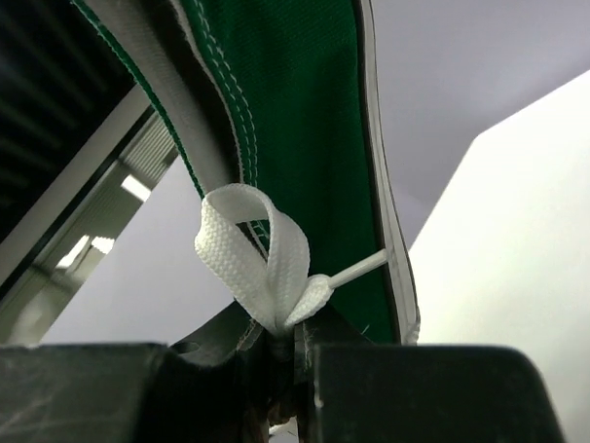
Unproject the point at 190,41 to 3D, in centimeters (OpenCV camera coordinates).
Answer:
(-2.5, -4.4, 9.3)

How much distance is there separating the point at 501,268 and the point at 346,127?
22.2 cm

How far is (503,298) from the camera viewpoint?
0.255 meters

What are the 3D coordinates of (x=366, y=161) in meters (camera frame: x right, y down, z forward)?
(0.022, -0.019, 0.118)

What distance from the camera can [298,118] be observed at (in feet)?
0.366

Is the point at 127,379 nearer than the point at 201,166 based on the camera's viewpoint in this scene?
Yes

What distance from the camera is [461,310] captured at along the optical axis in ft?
0.955

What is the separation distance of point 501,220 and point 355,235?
0.812 ft

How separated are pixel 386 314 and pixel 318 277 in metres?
0.047

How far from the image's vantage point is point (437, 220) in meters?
0.456

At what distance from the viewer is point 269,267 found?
0.325ft

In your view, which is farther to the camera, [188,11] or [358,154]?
[358,154]

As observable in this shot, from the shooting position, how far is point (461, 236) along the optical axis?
371 mm

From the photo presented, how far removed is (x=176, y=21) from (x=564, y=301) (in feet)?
0.756

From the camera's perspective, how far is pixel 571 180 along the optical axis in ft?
0.875

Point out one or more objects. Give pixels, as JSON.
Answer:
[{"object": "lace", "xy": [265, 262]}]

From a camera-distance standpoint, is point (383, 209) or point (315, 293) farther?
point (383, 209)

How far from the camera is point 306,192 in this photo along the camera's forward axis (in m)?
0.121
